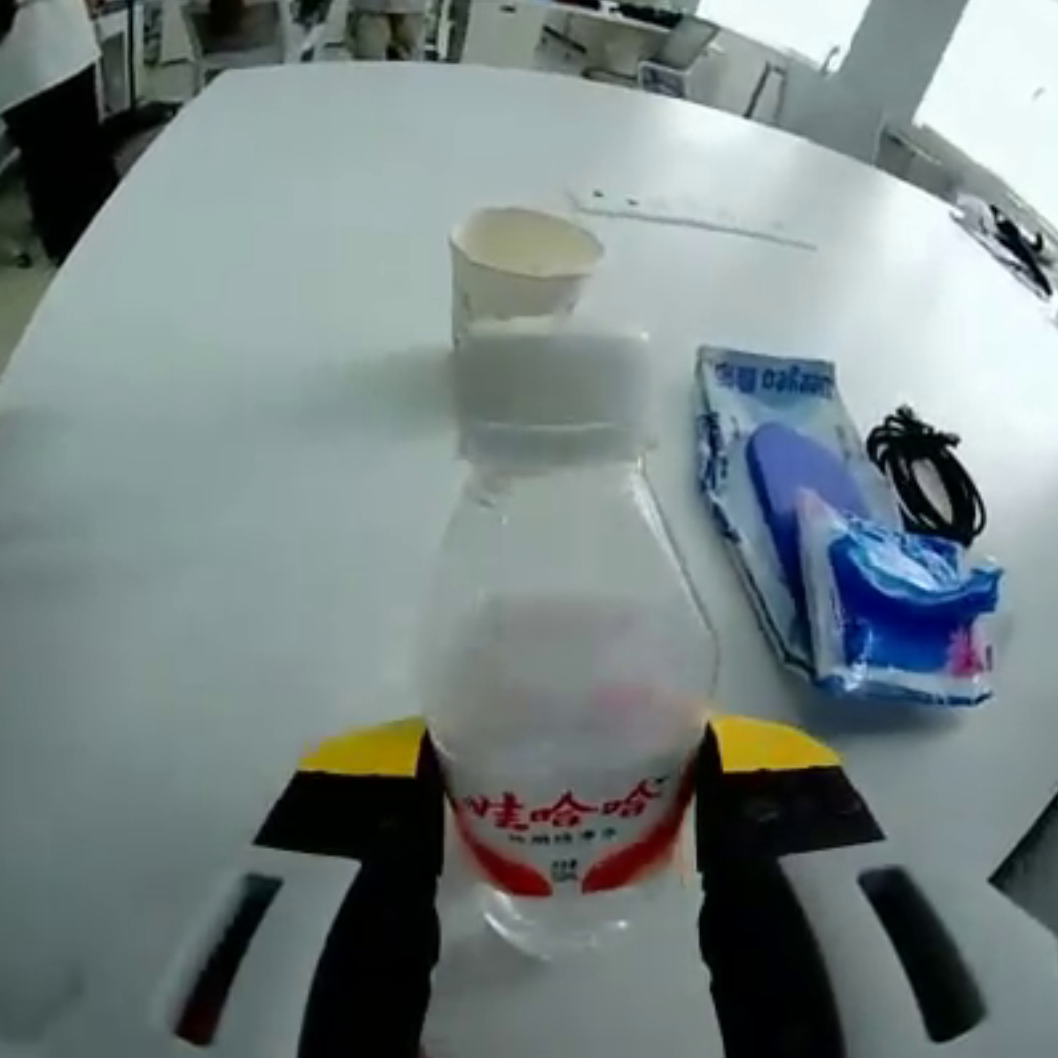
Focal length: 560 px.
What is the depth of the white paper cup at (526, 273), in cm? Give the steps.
Actual span ≈ 6.1 cm
Edge pixels: (453, 276), (592, 272)
Span in the image = √((592 − 453)² + (276 − 272)²) = 139 px
Depth = focal length × actual span / span in the image = 560 × 6.1 / 139 = 24.6 cm
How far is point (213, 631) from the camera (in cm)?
18.2
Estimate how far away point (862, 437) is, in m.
0.357
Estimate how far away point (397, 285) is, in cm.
33.3
